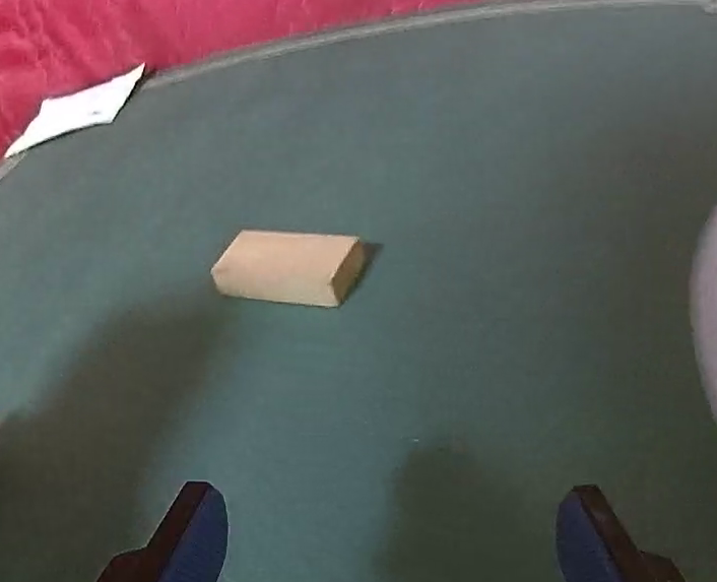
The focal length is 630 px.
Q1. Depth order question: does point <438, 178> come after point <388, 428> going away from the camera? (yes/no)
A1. Yes.

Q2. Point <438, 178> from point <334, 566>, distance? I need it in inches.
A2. 8 inches.

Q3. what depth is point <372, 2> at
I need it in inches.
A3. 21 inches.

